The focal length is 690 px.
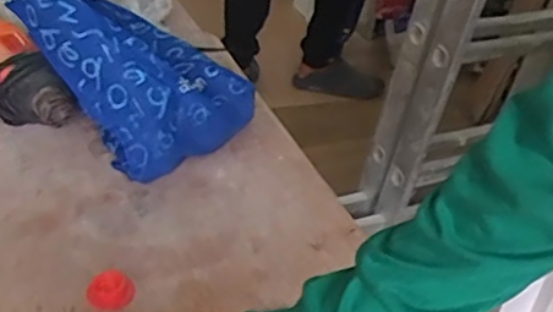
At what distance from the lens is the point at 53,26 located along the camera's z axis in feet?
2.499

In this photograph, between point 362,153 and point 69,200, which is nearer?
point 69,200

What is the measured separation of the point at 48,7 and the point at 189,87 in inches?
6.85

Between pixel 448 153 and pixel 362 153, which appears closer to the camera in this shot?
pixel 448 153

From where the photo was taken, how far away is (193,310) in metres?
0.622

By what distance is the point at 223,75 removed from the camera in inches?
33.06

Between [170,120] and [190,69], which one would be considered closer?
[170,120]

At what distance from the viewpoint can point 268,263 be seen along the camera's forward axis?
678mm

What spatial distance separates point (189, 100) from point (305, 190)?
0.165m

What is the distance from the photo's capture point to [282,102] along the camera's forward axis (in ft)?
6.416

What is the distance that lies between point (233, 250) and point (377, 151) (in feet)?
2.358

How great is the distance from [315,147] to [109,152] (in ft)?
3.345

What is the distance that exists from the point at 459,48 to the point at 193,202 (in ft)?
1.895

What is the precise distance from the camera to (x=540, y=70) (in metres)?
1.387

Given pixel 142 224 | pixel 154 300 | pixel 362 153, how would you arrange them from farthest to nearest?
pixel 362 153
pixel 142 224
pixel 154 300

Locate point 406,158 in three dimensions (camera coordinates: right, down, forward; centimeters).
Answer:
(24.2, 0.5, 128.4)

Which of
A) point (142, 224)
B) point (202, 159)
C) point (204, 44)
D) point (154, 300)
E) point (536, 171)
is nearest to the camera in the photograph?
point (536, 171)

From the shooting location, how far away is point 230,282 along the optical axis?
2.150 ft

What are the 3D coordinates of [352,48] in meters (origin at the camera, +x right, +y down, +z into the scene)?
(0.252, -0.354, 2.310)

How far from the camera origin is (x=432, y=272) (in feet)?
1.261

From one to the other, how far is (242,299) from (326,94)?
56.06 inches

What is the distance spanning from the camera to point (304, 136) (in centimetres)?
183.3

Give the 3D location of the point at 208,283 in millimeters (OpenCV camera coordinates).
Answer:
(-65, 121, 651)
